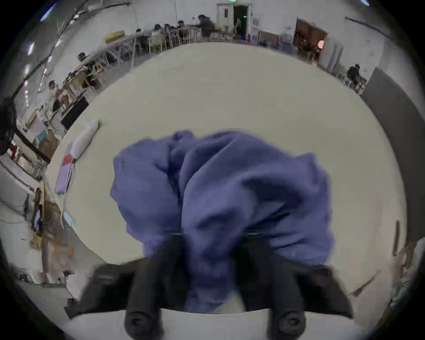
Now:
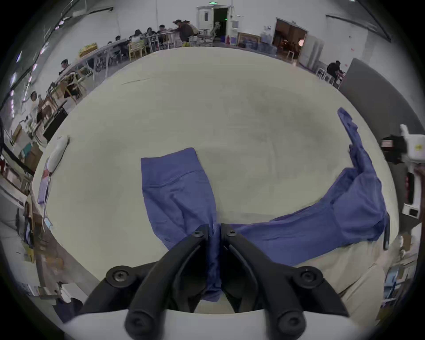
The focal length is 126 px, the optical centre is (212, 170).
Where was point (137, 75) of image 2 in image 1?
[175, 63]
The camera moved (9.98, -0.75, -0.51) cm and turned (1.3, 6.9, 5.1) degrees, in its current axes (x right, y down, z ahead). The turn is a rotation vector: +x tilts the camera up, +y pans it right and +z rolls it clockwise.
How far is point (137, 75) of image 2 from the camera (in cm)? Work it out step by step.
Match in image 1: (175, 63)
Lens distortion: too large to triangulate
Depth: about 41.9 cm
